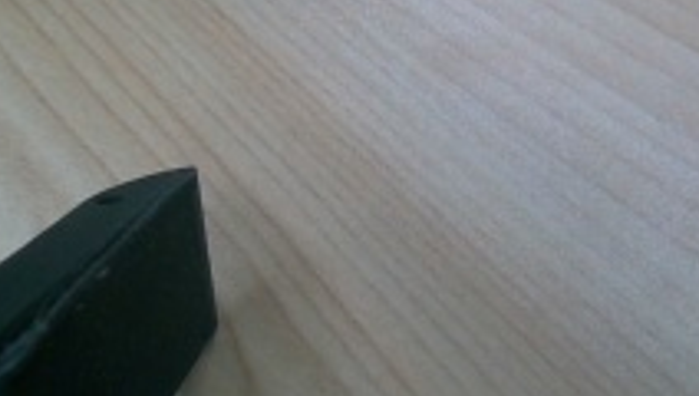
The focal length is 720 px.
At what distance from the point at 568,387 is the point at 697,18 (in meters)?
0.084

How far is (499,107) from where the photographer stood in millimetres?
142

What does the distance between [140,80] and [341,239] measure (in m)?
0.057

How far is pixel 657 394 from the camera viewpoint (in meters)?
0.115

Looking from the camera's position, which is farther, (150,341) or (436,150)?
(436,150)

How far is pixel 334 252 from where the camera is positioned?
13.6 cm

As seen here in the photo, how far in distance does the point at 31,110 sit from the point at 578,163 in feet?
0.368

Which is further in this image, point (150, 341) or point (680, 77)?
point (680, 77)

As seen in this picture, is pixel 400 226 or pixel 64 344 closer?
pixel 64 344

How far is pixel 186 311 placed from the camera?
0.309 ft

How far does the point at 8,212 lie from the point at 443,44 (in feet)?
0.297

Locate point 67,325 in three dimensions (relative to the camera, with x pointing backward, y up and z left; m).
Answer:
(-0.071, -0.011, 0.025)

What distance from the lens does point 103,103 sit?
158mm

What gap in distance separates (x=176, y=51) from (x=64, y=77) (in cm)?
2.4

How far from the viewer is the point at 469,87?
0.475ft

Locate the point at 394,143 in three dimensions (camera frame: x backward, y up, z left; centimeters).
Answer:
(-14.3, 1.1, -0.9)

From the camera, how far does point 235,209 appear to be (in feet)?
0.470

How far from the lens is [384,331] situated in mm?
128

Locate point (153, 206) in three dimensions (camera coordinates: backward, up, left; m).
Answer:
(-0.086, -0.001, 0.021)

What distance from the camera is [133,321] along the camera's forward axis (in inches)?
3.25

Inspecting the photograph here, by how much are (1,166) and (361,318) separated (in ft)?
0.260
